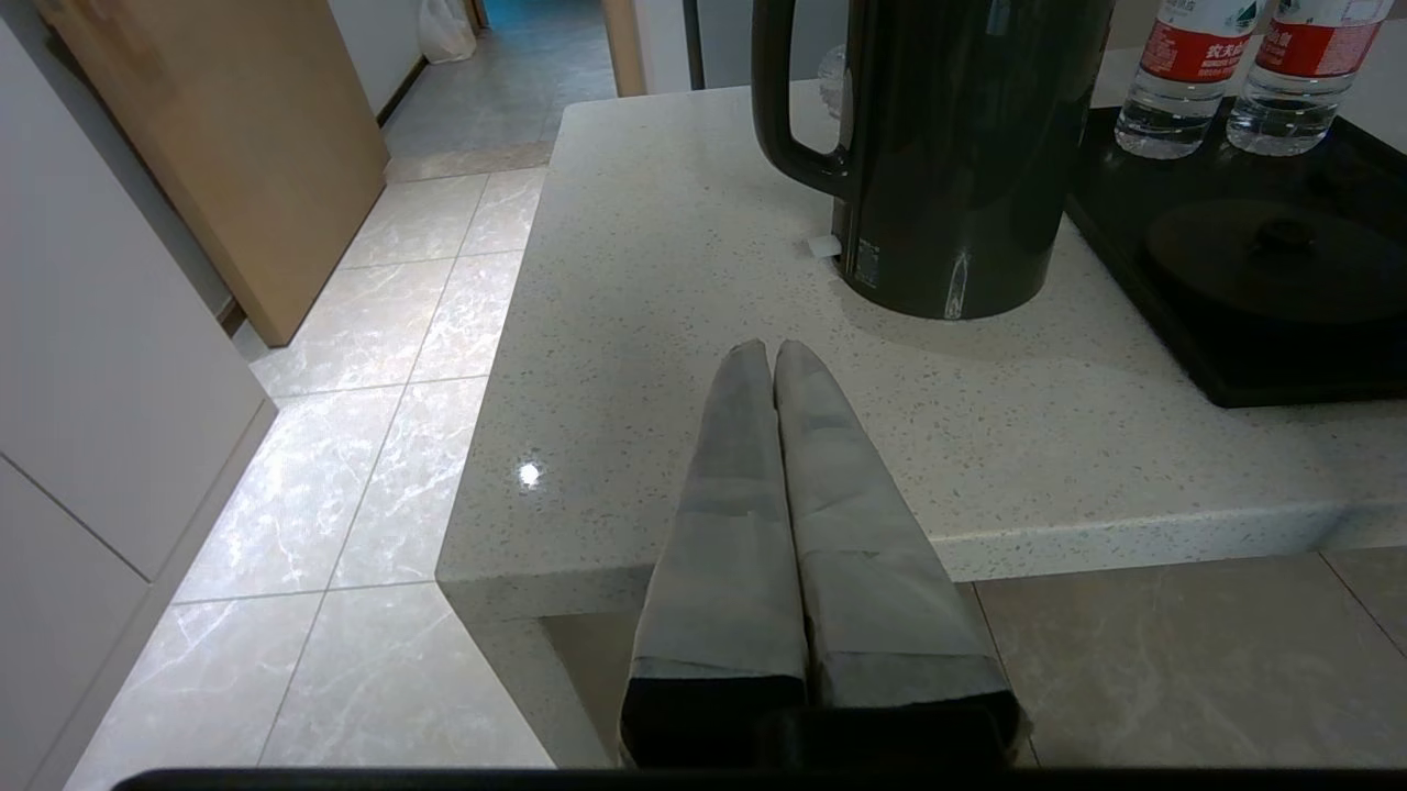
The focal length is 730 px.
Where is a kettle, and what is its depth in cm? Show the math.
Position in the image: (953, 154)
Edges: (768, 160), (1075, 160)
Span in pixels = 1075 - 768 = 307 px
True span ≈ 16.8 cm
Distance from the camera = focal length * true span / span in pixels = 730 * 16.8 / 307 = 39.9 cm
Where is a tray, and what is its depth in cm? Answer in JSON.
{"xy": [1232, 372], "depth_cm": 37.5}
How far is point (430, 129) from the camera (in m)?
3.225
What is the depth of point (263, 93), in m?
2.008
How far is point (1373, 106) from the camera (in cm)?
61.1
